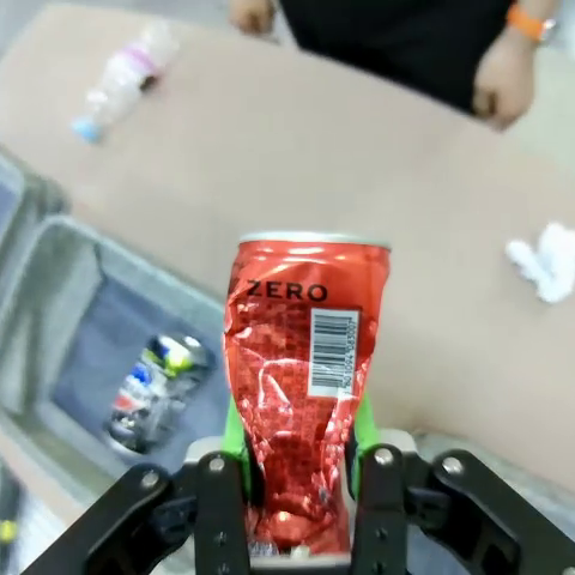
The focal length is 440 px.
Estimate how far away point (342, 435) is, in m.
0.114
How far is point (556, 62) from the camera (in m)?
1.230
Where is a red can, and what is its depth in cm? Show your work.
Position in the image: (308, 358)
Edges: (227, 381), (360, 400)
Size in pixels = √((360 - 227)² + (400 - 381)²) = 134 px
Actual size ≈ 3.6 cm
Distance from the camera = focal length · actual size / size in pixels = 440 · 3.6 / 134 = 11.8 cm
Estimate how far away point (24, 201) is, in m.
0.405
